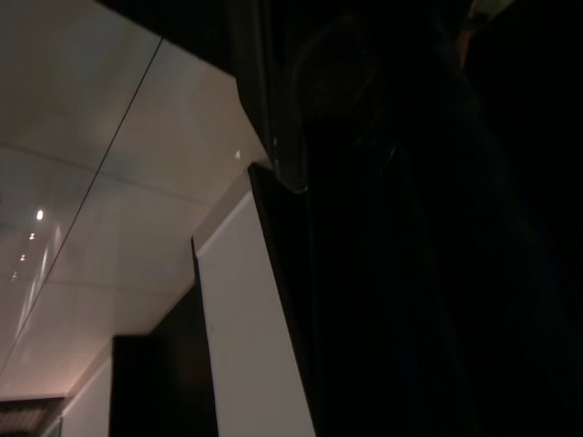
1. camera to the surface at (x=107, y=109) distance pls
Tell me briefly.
Estimated at 74.8 centimeters.
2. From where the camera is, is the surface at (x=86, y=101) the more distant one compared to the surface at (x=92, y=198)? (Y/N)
N
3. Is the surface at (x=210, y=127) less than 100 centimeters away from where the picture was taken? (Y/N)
Y
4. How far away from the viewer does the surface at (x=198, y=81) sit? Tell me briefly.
The surface at (x=198, y=81) sits about 72.3 centimeters away.
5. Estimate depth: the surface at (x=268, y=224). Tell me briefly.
Roughly 81.7 centimeters from the viewpoint.
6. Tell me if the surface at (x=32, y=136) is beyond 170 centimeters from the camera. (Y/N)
N
